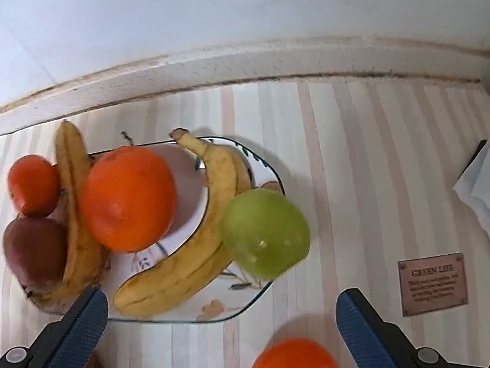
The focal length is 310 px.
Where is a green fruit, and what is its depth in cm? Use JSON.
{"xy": [265, 231], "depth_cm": 18.0}
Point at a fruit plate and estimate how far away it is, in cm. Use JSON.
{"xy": [232, 291], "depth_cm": 22.8}
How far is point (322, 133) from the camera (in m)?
0.28
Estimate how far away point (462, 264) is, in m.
0.21
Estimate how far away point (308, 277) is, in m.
0.24
